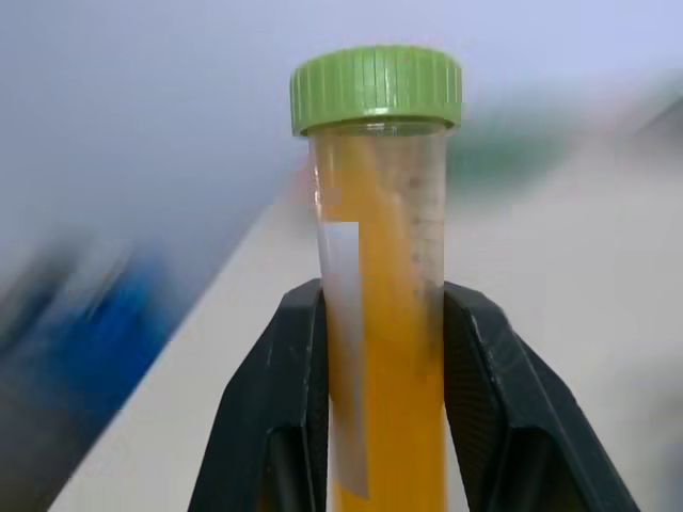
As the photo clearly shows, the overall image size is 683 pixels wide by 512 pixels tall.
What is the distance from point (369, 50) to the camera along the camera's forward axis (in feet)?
0.22

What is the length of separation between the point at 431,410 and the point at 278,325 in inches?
1.42

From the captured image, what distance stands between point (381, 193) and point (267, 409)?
0.132 ft

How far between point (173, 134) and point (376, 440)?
81.4 centimetres

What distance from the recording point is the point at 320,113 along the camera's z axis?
73 millimetres

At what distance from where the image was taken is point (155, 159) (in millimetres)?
819

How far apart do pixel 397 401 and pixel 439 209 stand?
0.04m

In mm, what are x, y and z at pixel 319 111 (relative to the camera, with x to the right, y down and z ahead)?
(-4, -25, 73)

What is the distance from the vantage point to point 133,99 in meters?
0.77

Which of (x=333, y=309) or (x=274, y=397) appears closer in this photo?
(x=274, y=397)

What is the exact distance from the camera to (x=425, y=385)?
83mm

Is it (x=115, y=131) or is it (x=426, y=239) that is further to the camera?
(x=115, y=131)

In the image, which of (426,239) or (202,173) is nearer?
(426,239)

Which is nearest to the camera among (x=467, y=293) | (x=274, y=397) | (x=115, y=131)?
(x=274, y=397)

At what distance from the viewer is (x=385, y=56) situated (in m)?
0.07

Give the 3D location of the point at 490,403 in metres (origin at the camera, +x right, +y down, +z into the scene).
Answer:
(0.022, 0.022, 0.062)

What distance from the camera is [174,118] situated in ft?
2.53

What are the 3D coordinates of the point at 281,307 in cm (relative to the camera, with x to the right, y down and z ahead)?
(-1.1, 0.9, 8.0)

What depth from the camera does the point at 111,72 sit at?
755 millimetres

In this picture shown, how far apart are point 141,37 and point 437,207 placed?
83.3cm

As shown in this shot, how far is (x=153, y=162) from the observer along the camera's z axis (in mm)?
824

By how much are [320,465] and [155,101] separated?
32.85 inches

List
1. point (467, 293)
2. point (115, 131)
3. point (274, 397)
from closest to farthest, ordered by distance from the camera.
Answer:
point (274, 397)
point (467, 293)
point (115, 131)
